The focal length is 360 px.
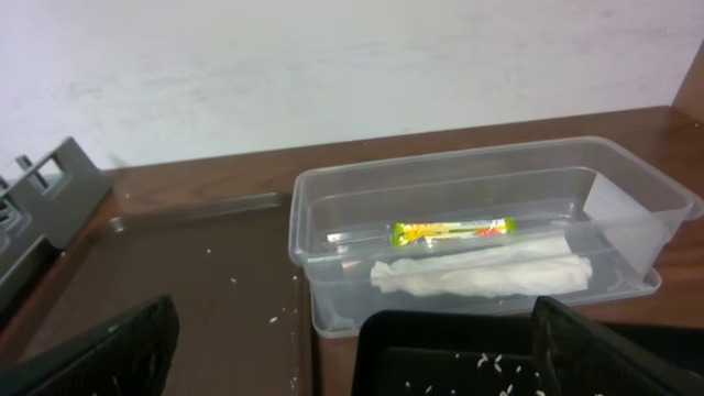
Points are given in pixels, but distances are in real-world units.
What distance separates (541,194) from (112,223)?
560 mm

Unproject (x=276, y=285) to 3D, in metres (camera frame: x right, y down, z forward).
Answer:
(-0.078, 0.096, 0.384)

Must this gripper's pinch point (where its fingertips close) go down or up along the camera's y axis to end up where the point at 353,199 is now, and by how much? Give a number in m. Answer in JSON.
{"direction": "up", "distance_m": 0.031}

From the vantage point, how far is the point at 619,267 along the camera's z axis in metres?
0.314

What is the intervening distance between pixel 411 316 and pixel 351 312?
5.9cm

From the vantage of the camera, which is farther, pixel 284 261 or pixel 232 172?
pixel 232 172

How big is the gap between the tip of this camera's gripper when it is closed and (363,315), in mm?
249

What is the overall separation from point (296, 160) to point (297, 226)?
1.049 feet

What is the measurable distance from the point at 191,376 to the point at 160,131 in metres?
0.438

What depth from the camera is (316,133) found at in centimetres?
62.5

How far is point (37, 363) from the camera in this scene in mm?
60

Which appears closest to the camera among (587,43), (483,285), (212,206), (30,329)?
(483,285)

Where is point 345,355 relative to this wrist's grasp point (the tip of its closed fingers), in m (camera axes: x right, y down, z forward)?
(-0.002, 0.105, 0.217)

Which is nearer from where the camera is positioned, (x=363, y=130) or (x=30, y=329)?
(x=30, y=329)

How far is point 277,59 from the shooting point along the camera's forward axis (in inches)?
21.67

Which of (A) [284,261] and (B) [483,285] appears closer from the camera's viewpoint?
(B) [483,285]

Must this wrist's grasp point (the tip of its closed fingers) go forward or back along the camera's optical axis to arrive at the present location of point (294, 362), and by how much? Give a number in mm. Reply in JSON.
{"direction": "forward", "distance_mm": 217}

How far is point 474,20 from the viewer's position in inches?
21.26

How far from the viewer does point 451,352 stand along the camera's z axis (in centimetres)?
30.4

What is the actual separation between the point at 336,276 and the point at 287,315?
102mm

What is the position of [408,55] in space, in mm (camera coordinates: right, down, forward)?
(94, -222, 562)

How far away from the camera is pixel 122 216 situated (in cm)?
49.6

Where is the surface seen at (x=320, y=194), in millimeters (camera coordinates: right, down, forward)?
(-30, -2, 377)

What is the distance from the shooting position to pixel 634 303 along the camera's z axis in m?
0.324

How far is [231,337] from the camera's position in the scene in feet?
1.108

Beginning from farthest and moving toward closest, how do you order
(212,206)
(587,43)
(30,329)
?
1. (587,43)
2. (212,206)
3. (30,329)

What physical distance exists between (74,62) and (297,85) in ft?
1.103
